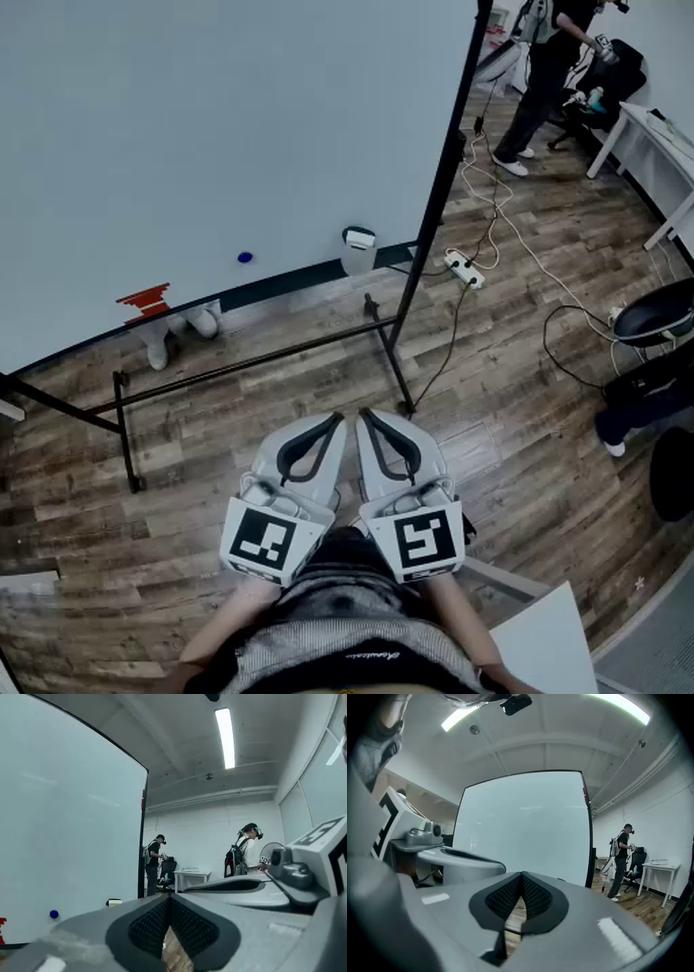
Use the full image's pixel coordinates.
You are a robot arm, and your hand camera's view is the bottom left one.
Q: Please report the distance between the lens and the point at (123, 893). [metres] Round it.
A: Roughly 0.49 m
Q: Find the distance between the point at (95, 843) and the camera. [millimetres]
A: Roughly 390 mm
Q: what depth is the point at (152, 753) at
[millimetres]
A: Roughly 2352 mm
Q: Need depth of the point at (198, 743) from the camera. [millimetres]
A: Roughly 2053 mm
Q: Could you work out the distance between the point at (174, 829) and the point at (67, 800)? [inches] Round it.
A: Roughly 122 in
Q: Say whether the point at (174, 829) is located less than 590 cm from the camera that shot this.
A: Yes
